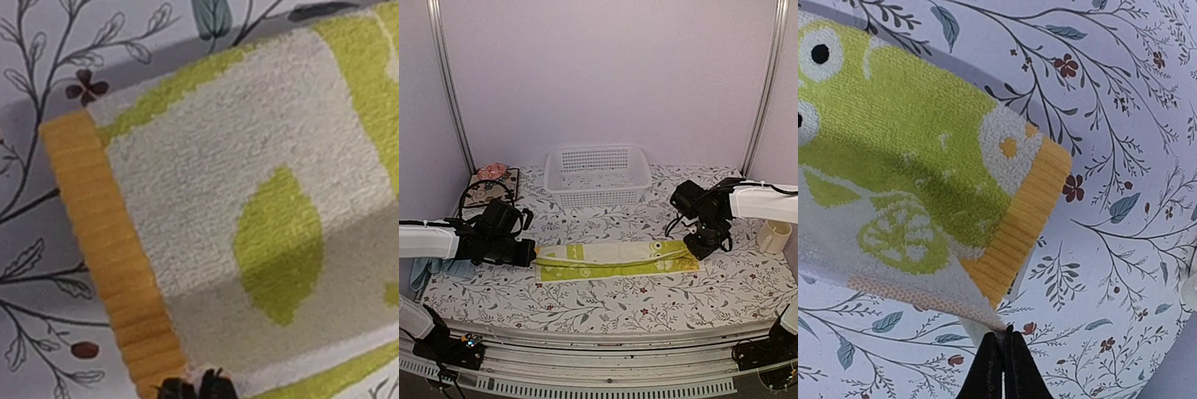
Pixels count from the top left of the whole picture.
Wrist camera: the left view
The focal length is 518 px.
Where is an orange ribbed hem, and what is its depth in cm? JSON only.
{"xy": [112, 250], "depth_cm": 13.3}
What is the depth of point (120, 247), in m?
0.134
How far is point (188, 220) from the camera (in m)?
0.150
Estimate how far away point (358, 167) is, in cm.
16.3
